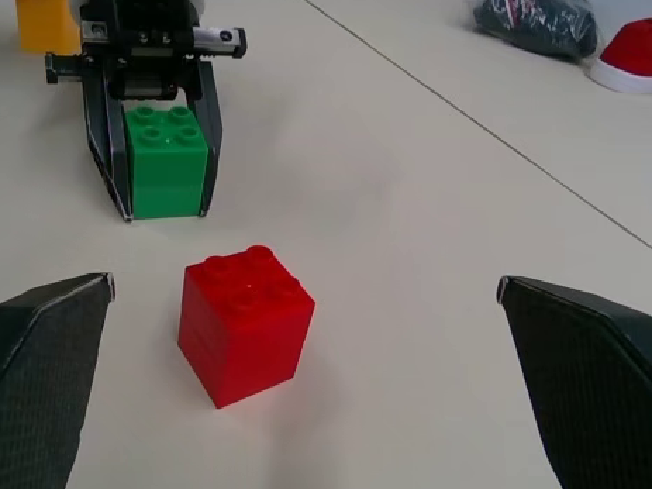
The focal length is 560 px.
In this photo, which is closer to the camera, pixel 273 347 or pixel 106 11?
pixel 273 347

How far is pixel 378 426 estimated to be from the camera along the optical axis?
180 mm

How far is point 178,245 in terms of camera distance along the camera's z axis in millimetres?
228

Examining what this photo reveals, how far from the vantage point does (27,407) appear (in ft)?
0.208

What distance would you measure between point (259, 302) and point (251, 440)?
0.042 metres

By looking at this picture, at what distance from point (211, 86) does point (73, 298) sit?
19.7cm

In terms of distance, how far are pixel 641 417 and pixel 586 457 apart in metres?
0.013

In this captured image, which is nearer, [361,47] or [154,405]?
[154,405]

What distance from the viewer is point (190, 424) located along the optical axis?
166 mm

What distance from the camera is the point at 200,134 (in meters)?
0.234

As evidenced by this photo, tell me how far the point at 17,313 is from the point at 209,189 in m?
0.178

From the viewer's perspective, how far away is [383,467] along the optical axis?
168mm

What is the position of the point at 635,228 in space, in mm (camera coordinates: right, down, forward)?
(172, -9, 327)

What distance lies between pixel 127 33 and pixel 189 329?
0.420 ft

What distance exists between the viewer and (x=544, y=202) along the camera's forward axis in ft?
1.090

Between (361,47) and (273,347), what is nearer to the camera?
(273,347)

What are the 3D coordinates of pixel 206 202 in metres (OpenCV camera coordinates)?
(-0.053, -0.019, 0.244)

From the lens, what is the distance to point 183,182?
0.234 m

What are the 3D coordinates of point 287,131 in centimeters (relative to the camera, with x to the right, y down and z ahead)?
(-2.3, -6.7, 33.1)

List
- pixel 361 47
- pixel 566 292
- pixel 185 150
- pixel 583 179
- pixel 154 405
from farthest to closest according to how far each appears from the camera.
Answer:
pixel 361 47, pixel 583 179, pixel 185 150, pixel 154 405, pixel 566 292

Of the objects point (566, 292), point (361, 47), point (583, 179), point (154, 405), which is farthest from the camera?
point (361, 47)

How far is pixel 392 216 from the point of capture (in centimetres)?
28.2

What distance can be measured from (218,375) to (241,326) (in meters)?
0.021
